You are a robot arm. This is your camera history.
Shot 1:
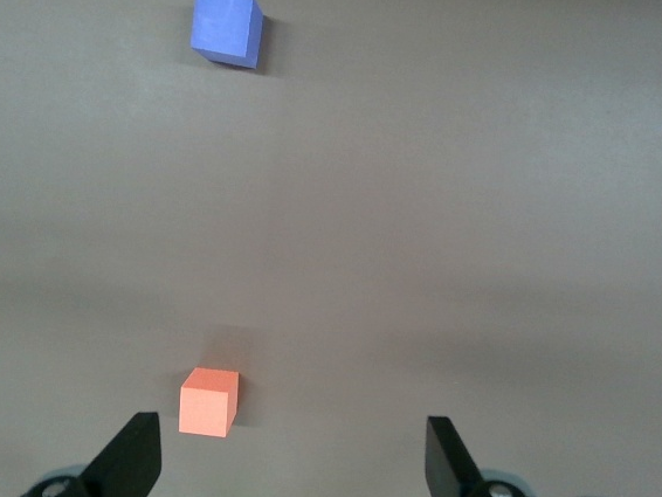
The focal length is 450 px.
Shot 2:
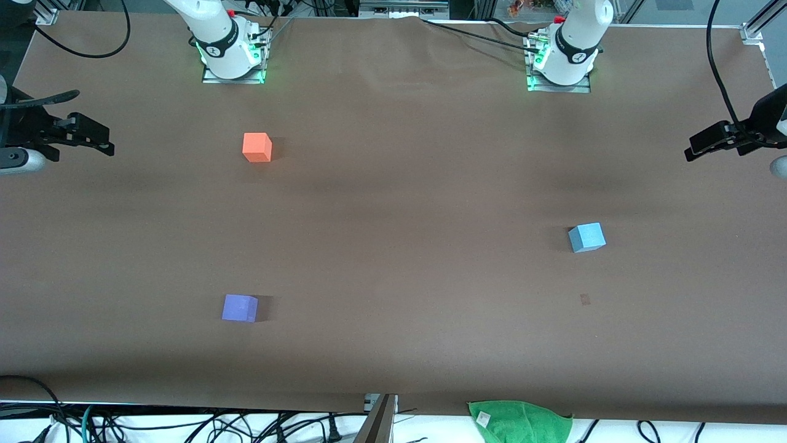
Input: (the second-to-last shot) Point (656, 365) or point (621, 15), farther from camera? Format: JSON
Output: {"estimate": "point (656, 365)"}
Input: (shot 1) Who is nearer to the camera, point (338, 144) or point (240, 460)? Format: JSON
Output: {"estimate": "point (338, 144)"}
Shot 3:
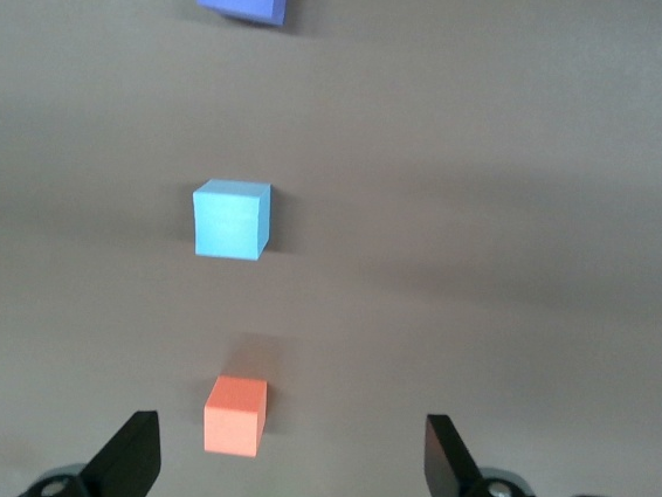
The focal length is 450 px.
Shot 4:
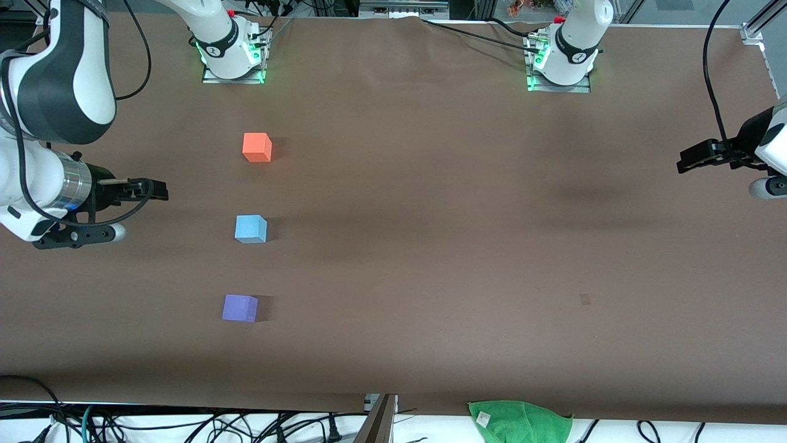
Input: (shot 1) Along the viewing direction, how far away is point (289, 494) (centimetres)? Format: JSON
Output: {"estimate_cm": 64.6}
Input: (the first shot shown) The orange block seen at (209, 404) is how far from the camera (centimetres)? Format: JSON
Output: {"estimate_cm": 55.7}
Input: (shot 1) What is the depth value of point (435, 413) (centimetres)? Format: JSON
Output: {"estimate_cm": 61.5}
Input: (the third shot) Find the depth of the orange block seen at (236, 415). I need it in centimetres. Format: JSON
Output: {"estimate_cm": 49.6}
